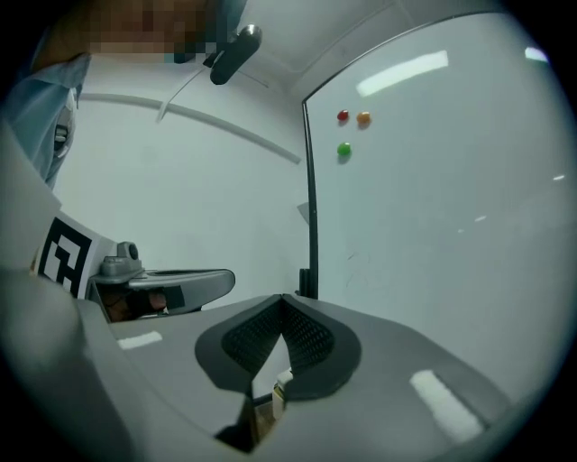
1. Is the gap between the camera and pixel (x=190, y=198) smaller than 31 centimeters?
No
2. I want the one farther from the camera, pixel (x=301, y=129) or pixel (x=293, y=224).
Farther: pixel (x=301, y=129)
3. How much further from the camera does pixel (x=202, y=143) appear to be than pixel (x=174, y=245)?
by 17.5 centimeters
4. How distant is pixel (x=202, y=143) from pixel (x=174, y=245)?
Roughly 70.4 centimeters.
